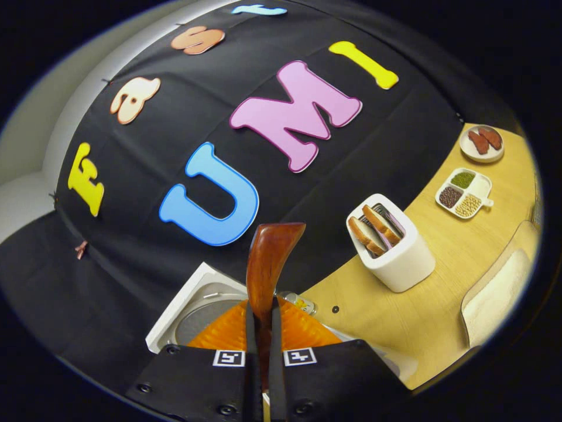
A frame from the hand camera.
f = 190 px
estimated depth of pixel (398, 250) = 0.275 m
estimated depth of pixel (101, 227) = 0.487 m
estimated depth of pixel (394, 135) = 0.506 m
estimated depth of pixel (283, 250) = 0.104 m
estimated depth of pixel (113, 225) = 0.505 m
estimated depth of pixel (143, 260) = 0.542 m
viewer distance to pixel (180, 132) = 0.506 m
